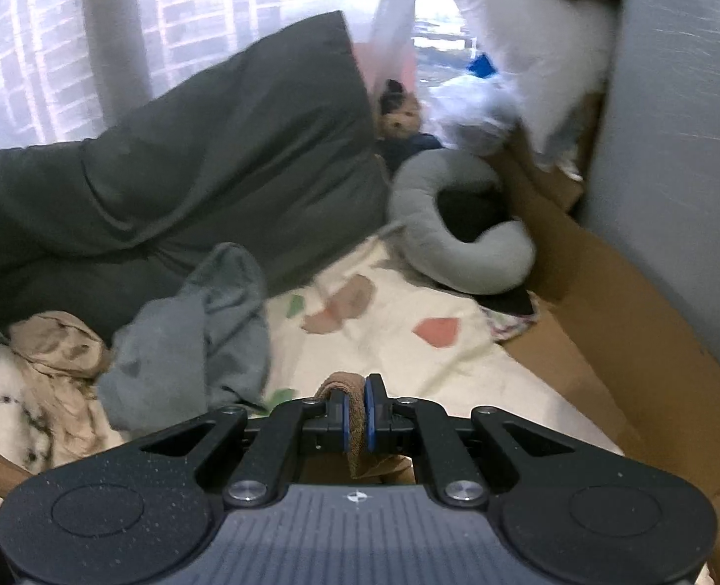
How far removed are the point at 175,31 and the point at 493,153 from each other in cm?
63.7

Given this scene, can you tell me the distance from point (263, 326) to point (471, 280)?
359 millimetres

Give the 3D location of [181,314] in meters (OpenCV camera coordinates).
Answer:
(-0.258, 0.031, 0.489)

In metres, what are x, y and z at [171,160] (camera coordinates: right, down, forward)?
(-0.300, -0.212, 0.504)

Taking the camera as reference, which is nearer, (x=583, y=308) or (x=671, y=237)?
(x=671, y=237)

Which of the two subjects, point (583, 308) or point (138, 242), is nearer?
point (138, 242)

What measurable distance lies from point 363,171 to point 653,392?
65.4 cm

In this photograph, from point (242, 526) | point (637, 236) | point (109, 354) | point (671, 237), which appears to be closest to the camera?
point (242, 526)

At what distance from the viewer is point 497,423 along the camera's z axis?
0.080m

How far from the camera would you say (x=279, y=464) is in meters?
0.064

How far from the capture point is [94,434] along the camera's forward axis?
46.0 centimetres

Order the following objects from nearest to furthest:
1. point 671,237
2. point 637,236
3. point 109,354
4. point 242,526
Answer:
point 242,526, point 671,237, point 637,236, point 109,354

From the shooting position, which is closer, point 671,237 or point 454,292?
point 671,237

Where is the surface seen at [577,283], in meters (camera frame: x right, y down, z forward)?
(0.416, -0.019, 0.617)

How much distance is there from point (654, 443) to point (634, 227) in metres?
0.380

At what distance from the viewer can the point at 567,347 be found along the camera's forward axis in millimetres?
642

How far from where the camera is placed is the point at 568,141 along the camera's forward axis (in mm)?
521

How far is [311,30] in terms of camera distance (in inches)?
20.13

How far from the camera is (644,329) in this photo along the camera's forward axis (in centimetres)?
47.2

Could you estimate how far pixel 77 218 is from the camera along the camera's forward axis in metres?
0.468

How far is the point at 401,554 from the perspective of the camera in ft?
0.138

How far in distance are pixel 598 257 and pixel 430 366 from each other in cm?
35.8

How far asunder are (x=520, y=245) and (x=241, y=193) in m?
0.496
